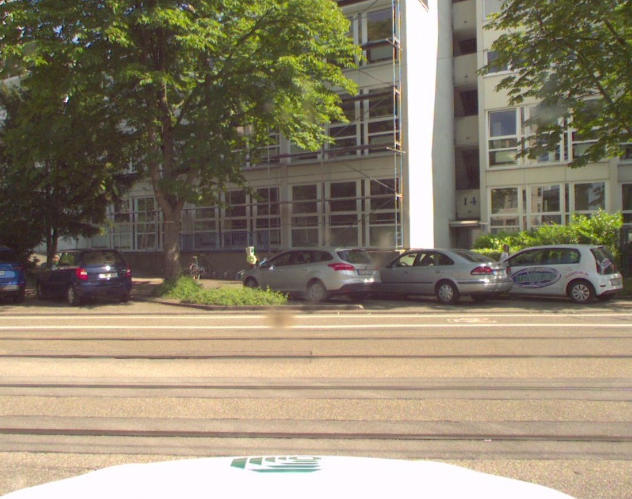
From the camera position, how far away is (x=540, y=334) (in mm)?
9040

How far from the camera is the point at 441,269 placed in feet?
47.3

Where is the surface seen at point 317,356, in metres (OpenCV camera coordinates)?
(-0.02, 1.36, 7.23)

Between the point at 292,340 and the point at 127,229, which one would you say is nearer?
the point at 292,340

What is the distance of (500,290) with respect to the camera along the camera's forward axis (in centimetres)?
1415

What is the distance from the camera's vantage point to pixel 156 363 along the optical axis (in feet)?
22.3

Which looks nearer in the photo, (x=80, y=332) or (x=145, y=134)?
(x=80, y=332)

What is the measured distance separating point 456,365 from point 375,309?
22.0 feet

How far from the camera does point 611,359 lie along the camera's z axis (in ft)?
23.3

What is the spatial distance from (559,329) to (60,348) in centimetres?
786

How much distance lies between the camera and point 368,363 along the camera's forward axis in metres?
6.81

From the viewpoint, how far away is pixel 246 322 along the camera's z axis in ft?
36.2

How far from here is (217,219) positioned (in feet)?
87.3

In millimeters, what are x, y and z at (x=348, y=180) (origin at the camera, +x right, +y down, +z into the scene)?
(1210, -2869, 23637)

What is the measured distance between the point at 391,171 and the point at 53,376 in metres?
18.2

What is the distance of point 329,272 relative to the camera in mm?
14111

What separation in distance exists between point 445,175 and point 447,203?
135 cm

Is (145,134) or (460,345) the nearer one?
(460,345)

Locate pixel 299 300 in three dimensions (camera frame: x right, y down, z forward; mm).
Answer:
(-485, 1293, 14195)

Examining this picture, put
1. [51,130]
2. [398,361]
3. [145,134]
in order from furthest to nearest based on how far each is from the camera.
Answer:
1. [145,134]
2. [51,130]
3. [398,361]

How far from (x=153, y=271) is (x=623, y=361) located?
2250cm

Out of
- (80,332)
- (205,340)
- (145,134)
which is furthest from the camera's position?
(145,134)

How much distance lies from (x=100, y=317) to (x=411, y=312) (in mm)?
6962
